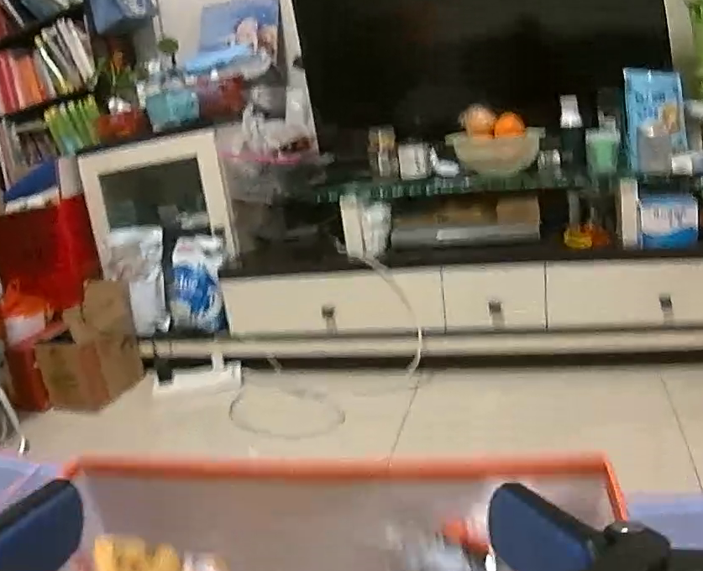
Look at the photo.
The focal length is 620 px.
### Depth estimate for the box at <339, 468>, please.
29.1 cm

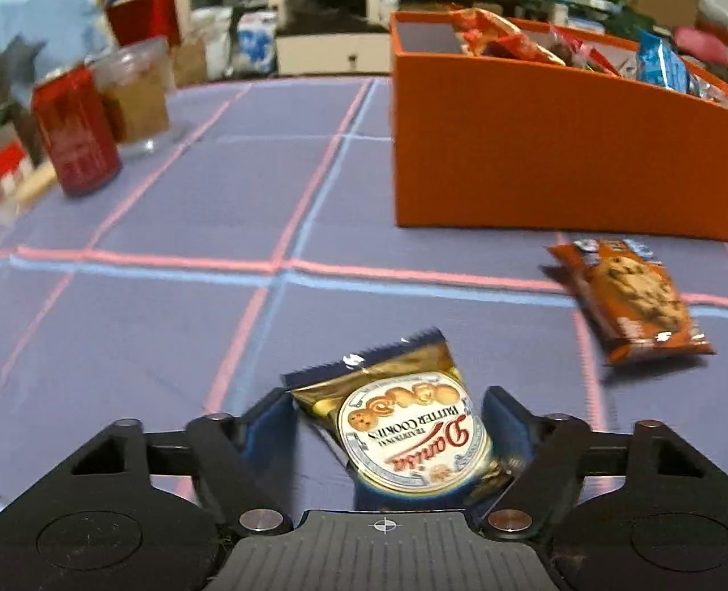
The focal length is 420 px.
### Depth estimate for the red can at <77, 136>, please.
27.8 cm

